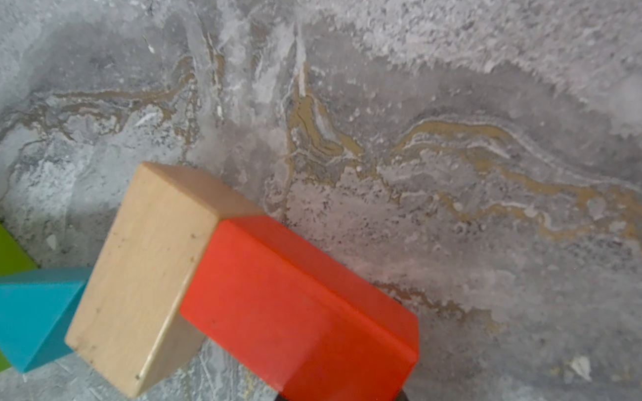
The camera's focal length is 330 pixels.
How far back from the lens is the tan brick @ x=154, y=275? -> The camera is 9.6 cm from the tan brick @ x=154, y=275.
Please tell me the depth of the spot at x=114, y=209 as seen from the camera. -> The depth is 13.8 cm.
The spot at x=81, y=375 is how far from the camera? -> 14.2 cm.
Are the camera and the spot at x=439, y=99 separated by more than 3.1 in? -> yes
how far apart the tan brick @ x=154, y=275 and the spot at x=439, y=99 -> About 9.7 cm, straight-line.
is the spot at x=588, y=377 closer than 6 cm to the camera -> no
